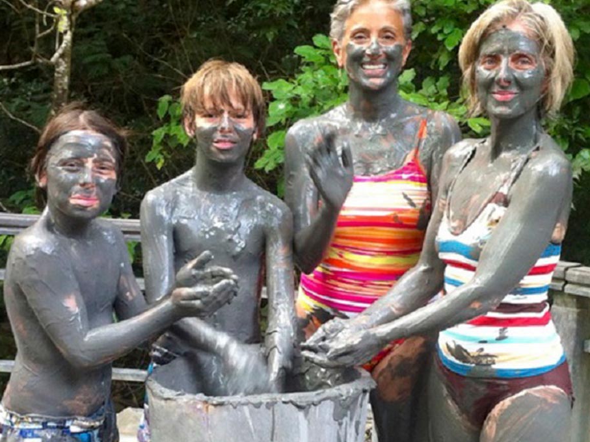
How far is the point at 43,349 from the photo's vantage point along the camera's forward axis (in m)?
2.12

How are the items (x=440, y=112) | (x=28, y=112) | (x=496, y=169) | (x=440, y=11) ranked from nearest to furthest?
(x=496, y=169), (x=440, y=112), (x=440, y=11), (x=28, y=112)

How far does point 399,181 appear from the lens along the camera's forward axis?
2.32 meters

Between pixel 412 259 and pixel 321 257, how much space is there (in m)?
0.22

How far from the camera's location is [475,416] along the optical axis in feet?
6.72

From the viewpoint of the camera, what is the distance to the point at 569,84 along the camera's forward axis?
2091mm

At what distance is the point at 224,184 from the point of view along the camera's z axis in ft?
7.55

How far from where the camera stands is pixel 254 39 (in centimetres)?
615

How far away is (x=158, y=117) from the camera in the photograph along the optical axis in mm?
6281

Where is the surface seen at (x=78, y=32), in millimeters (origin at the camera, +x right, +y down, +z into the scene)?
(-1335, -1165, 6276)

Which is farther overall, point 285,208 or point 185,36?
point 185,36

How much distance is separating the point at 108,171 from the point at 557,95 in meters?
0.93

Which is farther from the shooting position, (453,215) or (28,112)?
(28,112)

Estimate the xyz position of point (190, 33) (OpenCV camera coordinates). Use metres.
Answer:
(-0.65, -1.16, 6.31)

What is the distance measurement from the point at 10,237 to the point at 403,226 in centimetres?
275

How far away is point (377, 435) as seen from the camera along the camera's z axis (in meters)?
2.47

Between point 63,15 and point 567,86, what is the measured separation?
10.5 ft

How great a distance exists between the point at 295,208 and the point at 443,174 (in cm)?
38

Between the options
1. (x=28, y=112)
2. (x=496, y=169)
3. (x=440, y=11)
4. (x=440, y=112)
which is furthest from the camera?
(x=28, y=112)

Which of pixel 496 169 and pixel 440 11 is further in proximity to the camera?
pixel 440 11

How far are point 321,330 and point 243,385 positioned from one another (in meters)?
0.25

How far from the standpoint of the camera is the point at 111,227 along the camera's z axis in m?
2.26

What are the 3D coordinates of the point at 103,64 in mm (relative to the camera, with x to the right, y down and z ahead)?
(-1179, -965, 6256)
